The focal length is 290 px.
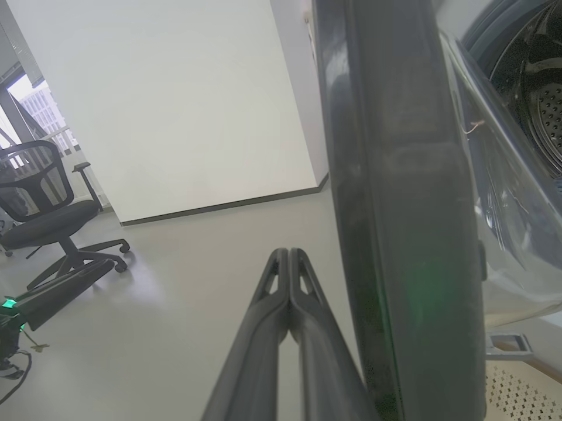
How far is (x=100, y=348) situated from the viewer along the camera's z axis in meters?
1.00

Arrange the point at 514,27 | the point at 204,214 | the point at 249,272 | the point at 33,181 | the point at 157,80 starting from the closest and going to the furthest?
the point at 514,27 < the point at 249,272 < the point at 33,181 < the point at 157,80 < the point at 204,214

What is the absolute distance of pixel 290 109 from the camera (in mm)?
1709

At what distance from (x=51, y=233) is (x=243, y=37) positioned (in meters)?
1.43

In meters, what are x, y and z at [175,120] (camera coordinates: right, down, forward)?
(-0.701, -0.596, 1.943)

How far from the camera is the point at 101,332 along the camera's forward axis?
1.10 metres

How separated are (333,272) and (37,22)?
2.54 m

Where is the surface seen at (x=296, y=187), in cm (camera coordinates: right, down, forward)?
(9.3, -15.0, 189.3)

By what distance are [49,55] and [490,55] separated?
266.1 centimetres

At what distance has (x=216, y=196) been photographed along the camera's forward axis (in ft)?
6.84

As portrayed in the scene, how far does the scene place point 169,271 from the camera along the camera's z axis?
1.49 m

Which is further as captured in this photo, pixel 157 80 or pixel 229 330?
pixel 157 80

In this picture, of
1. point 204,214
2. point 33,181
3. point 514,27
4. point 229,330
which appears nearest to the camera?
point 514,27

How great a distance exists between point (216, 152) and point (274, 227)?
0.69 m

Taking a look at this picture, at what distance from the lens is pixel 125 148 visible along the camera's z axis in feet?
6.97

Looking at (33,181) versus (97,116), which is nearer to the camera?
(33,181)

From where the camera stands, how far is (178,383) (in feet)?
2.50

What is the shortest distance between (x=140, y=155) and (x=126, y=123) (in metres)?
0.23

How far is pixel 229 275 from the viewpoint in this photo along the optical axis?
127.5cm

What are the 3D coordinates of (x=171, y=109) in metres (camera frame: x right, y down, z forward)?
(-0.723, -0.662, 1.923)

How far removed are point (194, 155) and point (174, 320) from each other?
1.25 m

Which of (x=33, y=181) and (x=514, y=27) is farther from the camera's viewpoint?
(x=33, y=181)

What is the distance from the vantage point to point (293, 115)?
5.637 ft
